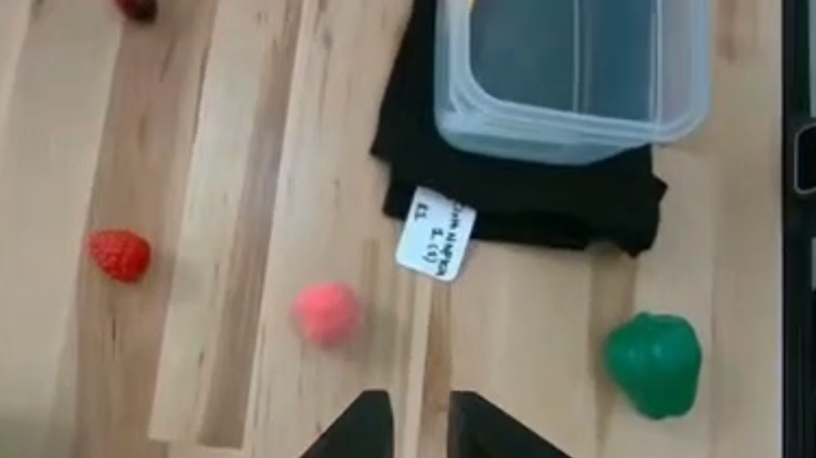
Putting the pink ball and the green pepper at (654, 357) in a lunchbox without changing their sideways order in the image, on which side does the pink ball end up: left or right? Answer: Left.
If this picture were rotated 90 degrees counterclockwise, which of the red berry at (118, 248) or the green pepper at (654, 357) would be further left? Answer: The red berry.
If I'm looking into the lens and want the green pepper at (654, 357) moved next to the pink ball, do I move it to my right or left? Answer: Right.
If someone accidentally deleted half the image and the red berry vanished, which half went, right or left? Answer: Left.
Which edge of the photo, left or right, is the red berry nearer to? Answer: Left.
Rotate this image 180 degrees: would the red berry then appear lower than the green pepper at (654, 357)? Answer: Yes.
